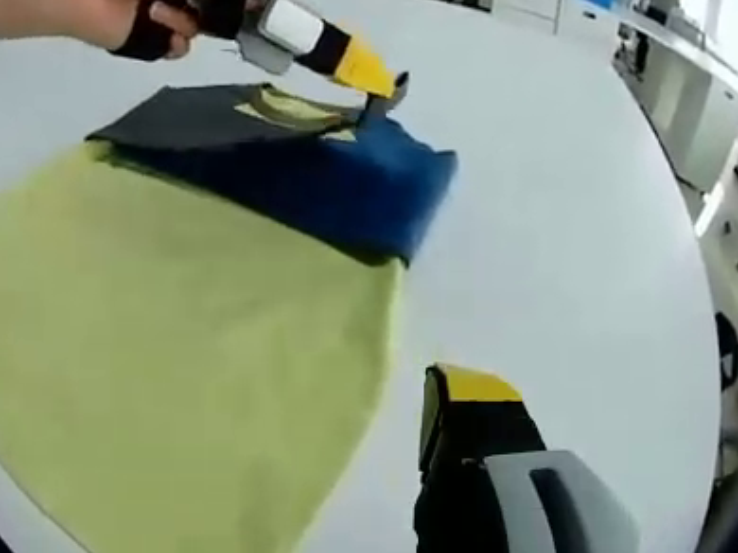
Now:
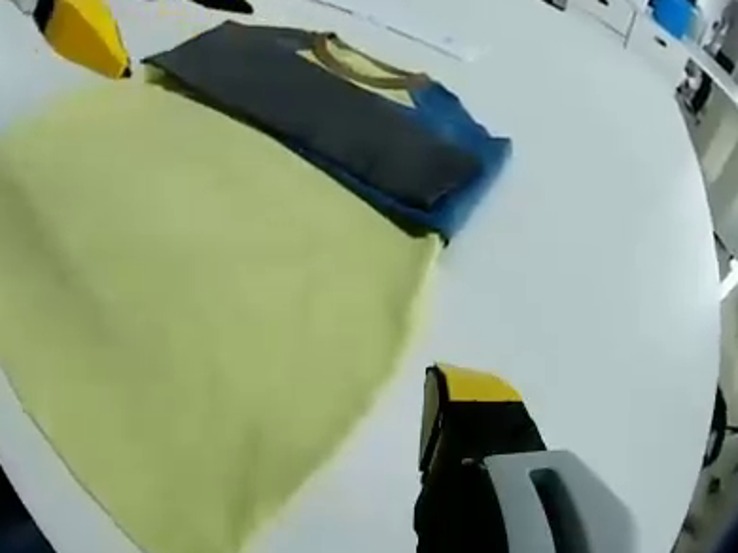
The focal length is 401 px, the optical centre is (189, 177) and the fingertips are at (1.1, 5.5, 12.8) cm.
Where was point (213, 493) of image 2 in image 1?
[226, 543]
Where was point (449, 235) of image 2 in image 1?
[409, 257]
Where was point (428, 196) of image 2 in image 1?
[383, 223]
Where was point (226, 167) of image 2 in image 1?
[180, 231]
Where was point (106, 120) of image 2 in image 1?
[59, 200]
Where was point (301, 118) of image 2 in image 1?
[247, 171]
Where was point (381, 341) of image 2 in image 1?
[359, 377]
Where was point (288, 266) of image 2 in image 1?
[256, 317]
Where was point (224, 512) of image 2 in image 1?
out of view
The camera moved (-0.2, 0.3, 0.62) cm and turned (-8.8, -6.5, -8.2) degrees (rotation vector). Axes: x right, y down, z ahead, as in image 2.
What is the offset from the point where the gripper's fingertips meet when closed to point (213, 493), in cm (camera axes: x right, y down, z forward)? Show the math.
Same point in image 1: (226, 543)
Lens distortion: too large to triangulate
Depth ≈ 14.2 cm
Right of the camera ≈ 1.1 cm
Down from the camera ≈ 14.5 cm
Offset = (right, down, depth) - fingertips = (1.1, 14.5, 14.2) - (1.1, 5.5, 12.8) = (0.0, 9.0, 1.4) cm
Between the fingers? no
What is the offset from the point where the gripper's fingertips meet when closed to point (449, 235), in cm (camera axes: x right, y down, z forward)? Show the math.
Same point in image 1: (409, 257)
Lens distortion: too large to triangulate
Depth ≈ 21.5 cm
Right of the camera ≈ 16.5 cm
Down from the camera ≈ 3.7 cm
Offset = (right, down, depth) - fingertips = (16.5, 3.7, 21.5) - (1.1, 5.5, 12.8) = (15.4, -1.8, 8.7) cm
Between the fingers? no
